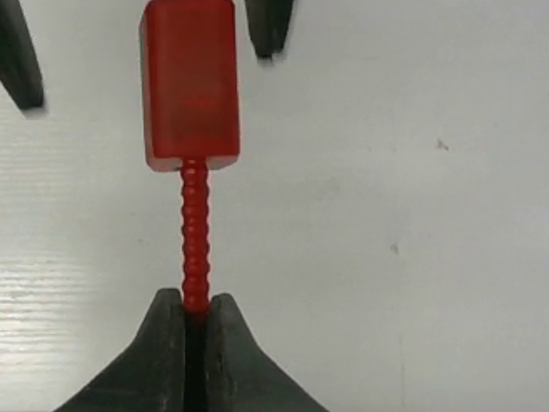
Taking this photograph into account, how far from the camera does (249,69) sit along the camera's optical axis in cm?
33.8

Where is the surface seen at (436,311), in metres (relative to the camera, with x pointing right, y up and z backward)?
(0.083, -0.055, -0.348)

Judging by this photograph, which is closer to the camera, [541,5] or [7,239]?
[7,239]

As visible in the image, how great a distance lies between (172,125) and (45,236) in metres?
0.204

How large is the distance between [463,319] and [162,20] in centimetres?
27.5

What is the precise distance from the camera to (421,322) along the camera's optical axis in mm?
345

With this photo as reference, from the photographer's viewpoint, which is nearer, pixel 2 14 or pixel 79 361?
pixel 2 14

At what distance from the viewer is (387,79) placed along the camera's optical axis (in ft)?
1.169

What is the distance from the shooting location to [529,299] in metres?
0.363

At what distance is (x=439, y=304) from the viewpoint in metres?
0.349

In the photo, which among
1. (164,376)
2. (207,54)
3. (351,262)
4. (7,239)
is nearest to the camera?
(164,376)

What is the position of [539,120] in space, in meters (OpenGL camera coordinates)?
(0.145, 0.046, -0.377)

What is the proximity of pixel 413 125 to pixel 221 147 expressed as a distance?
0.818 feet

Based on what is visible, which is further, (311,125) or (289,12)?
(311,125)

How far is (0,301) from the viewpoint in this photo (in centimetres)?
29.4

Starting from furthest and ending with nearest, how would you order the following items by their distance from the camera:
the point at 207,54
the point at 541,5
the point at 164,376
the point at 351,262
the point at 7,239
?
the point at 541,5 > the point at 351,262 > the point at 7,239 > the point at 207,54 > the point at 164,376

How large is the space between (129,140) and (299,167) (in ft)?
0.286

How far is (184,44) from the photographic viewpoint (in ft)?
0.403

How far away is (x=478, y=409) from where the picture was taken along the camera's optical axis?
348 mm

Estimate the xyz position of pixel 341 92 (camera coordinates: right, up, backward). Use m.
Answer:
(0.034, 0.059, -0.349)

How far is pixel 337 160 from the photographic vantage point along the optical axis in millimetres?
344

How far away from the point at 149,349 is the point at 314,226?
0.778ft

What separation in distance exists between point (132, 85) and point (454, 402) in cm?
23.1
